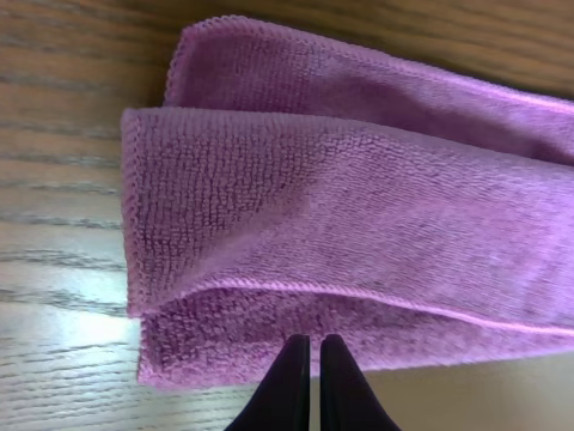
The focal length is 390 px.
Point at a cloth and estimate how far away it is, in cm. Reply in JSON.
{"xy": [411, 208], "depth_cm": 14.7}
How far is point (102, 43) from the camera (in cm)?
11.4
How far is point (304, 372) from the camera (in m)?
0.074
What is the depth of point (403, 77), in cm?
14.1
